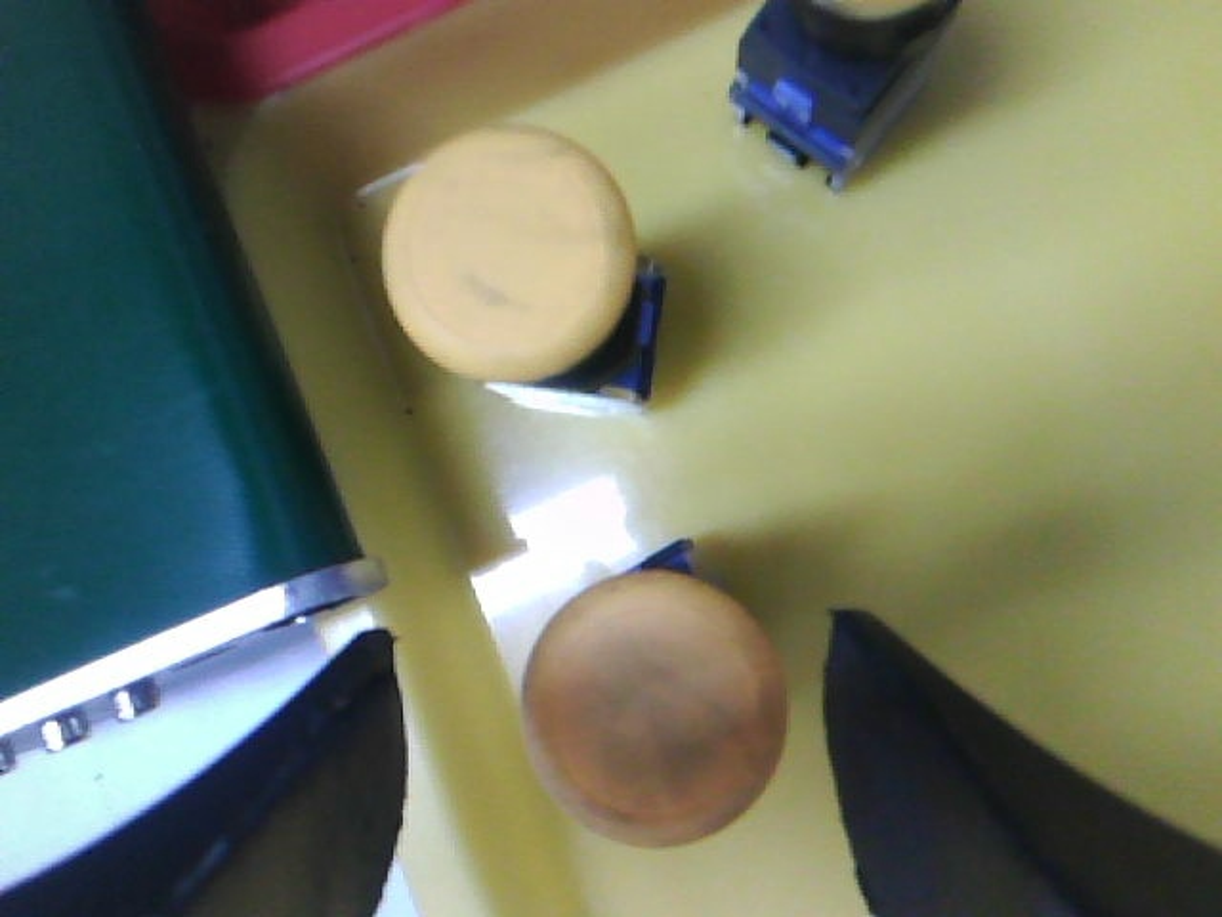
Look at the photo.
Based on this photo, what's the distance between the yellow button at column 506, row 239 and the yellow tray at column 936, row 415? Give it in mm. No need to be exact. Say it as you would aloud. one hundred twelve millimetres
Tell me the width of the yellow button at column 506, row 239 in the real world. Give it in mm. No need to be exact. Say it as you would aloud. thirty-eight millimetres
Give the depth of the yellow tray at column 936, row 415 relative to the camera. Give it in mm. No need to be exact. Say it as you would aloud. two hundred six millimetres
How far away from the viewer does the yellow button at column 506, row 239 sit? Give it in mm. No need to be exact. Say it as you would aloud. one hundred forty millimetres
